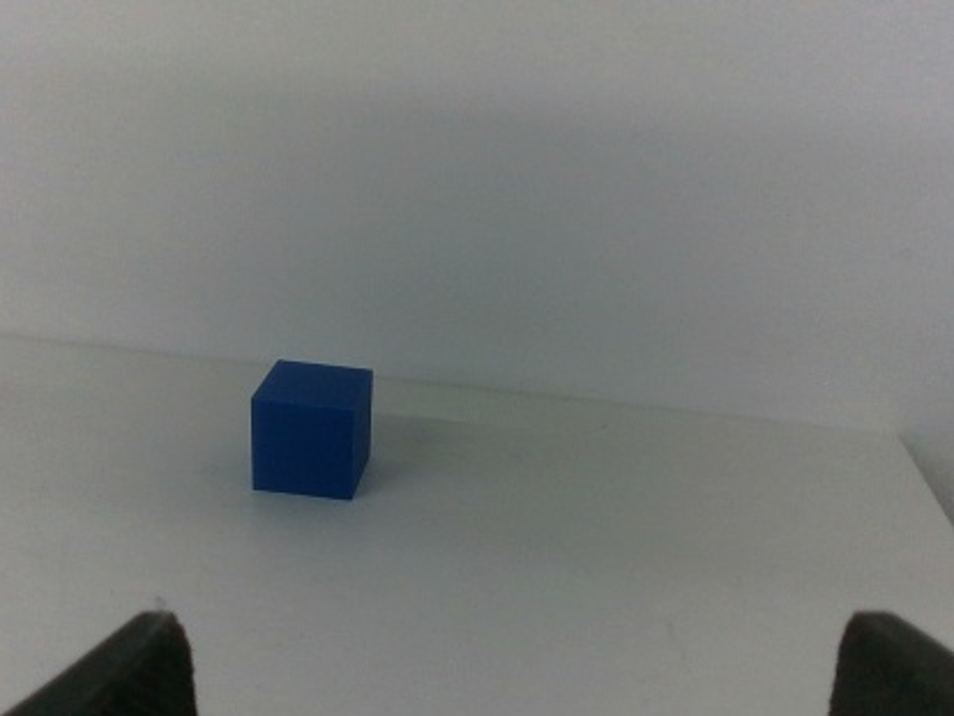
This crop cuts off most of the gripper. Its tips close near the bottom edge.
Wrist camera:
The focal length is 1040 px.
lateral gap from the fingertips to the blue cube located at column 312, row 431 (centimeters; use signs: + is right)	-7.7
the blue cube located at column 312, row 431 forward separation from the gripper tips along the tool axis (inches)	14.4
